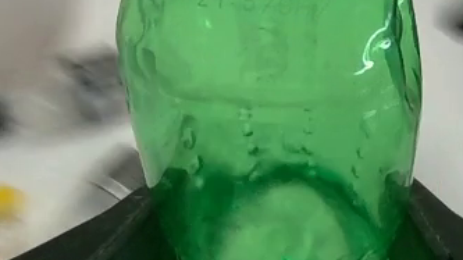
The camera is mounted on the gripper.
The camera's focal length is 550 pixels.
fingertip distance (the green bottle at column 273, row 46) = 64 mm.
